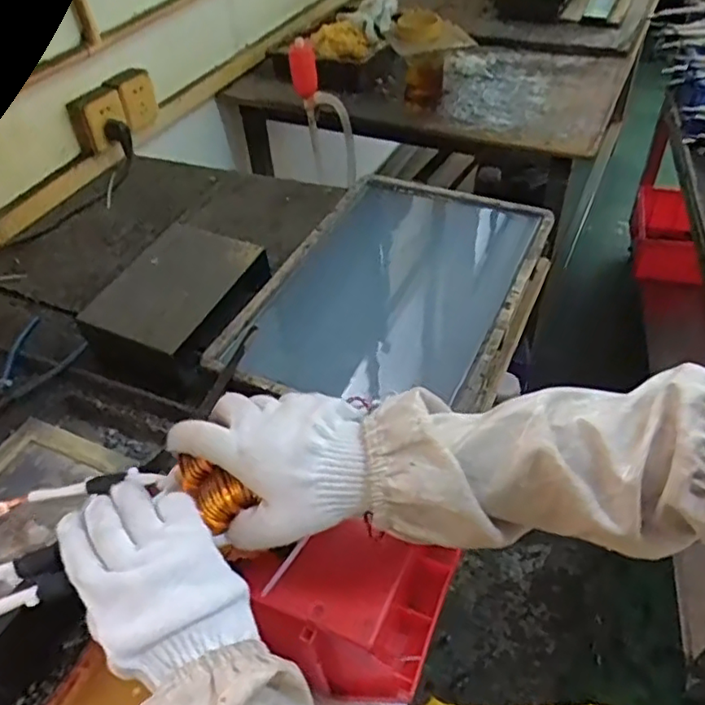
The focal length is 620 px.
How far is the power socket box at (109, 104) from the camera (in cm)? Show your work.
Edges: (73, 130), (154, 86)
True size ≈ 16.9 cm
Apparent size = sqrt((154 - 73)^2 + (130 - 86)^2) = 92 px
Depth = focal length * true size / apparent size = 620 * 16.9 / 92 = 113.9 cm
